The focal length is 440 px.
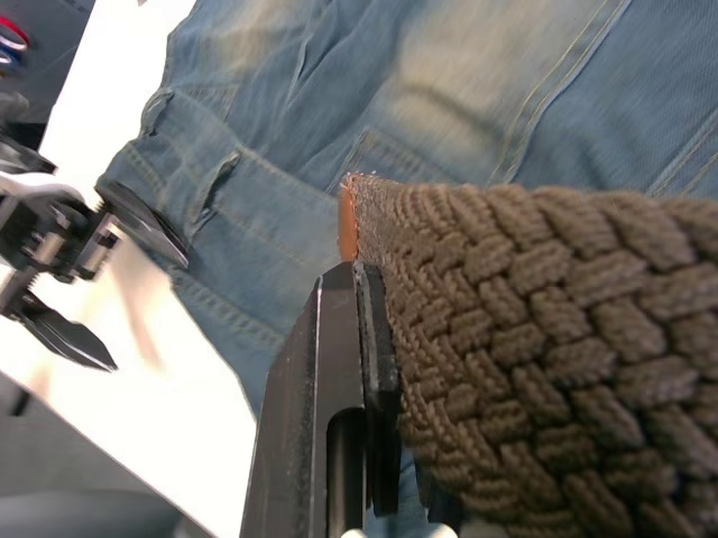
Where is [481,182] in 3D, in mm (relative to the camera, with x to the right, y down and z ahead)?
(67, -45, 234)

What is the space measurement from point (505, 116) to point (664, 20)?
79 mm

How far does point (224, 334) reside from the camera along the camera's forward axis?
0.28 meters

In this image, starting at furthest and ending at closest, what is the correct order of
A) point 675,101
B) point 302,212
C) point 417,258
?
point 302,212
point 675,101
point 417,258

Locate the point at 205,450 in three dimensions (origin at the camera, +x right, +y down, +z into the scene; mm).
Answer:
(-100, 122, 288)

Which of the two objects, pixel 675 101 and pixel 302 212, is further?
pixel 302 212

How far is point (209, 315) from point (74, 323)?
7.8 centimetres

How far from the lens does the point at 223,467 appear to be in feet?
0.91

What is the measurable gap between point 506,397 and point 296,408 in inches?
1.13

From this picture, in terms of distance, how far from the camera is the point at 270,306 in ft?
0.89

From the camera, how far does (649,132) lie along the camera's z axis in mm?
198

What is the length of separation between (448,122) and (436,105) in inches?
0.51

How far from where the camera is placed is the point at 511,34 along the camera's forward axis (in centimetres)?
23.4

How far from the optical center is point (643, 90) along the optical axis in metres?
0.20

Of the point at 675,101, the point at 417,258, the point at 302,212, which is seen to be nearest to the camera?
the point at 417,258

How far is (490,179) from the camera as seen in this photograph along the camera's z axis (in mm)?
232

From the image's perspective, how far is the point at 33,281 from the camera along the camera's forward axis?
25.3 cm

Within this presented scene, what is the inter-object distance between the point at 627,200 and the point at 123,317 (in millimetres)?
376

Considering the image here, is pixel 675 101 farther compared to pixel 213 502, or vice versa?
pixel 213 502

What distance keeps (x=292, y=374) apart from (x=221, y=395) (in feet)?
0.81

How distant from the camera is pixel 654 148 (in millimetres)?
194

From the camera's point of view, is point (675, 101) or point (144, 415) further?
point (144, 415)

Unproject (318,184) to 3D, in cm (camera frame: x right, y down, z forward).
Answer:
(-2.4, -5.0, 27.2)
